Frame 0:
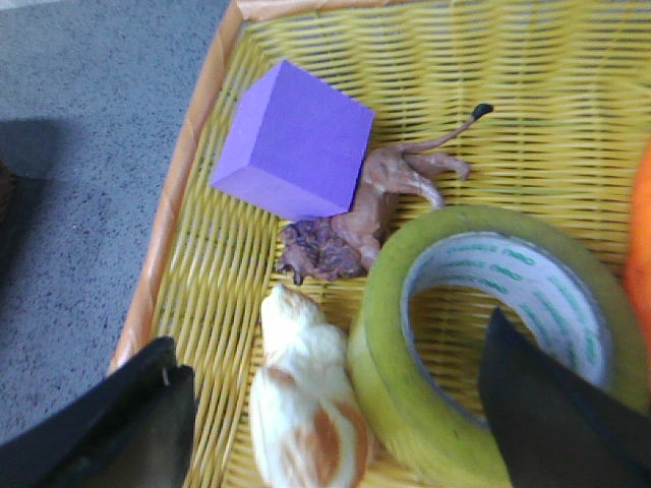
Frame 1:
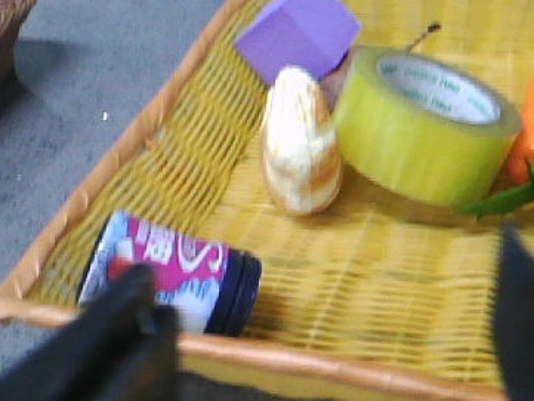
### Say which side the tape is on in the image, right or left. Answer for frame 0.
Right

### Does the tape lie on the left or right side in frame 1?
Right

